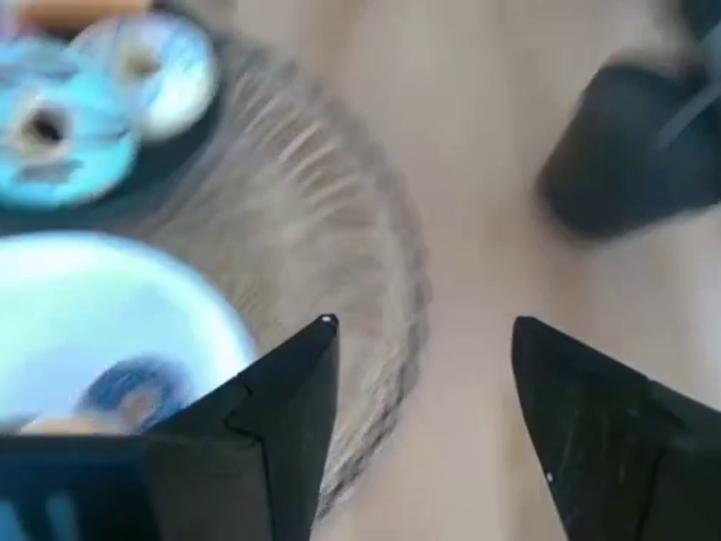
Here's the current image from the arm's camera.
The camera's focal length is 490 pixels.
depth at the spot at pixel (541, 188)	39 cm
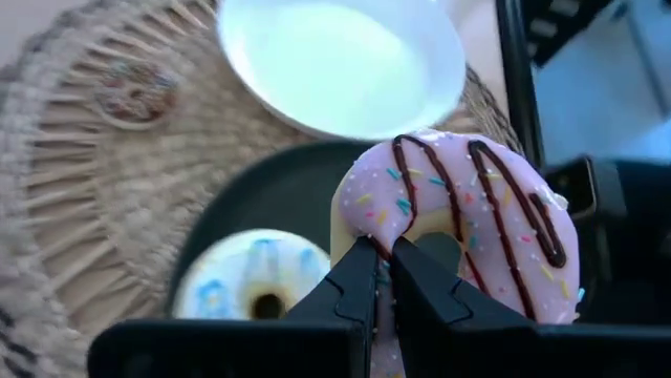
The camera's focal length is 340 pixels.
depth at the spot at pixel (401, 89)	30 cm
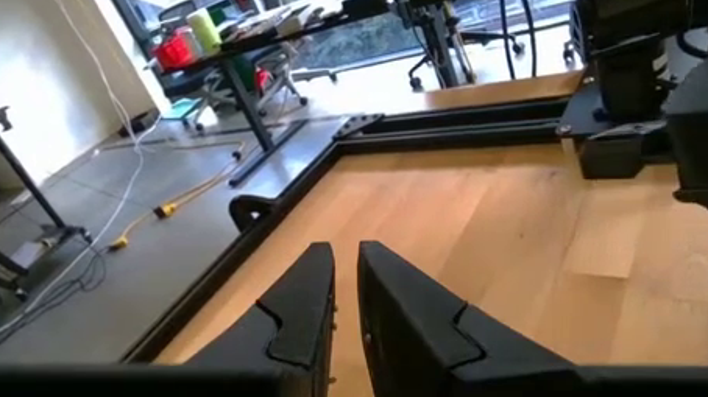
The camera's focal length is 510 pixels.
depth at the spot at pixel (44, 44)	433 cm
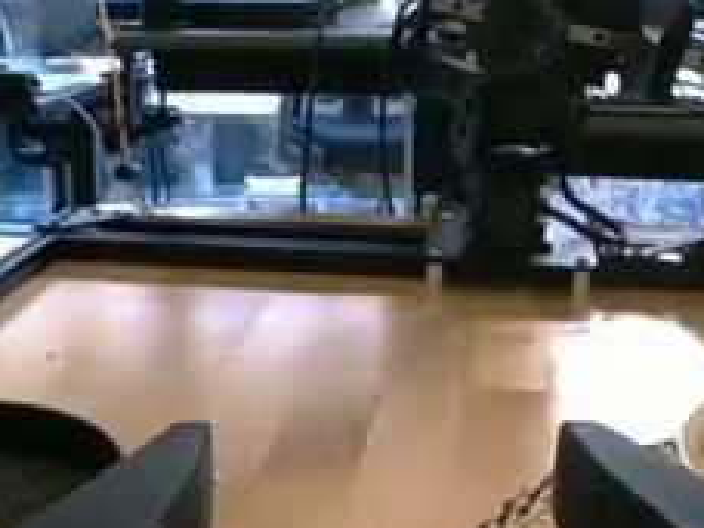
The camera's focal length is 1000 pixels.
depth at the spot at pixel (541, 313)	71 cm
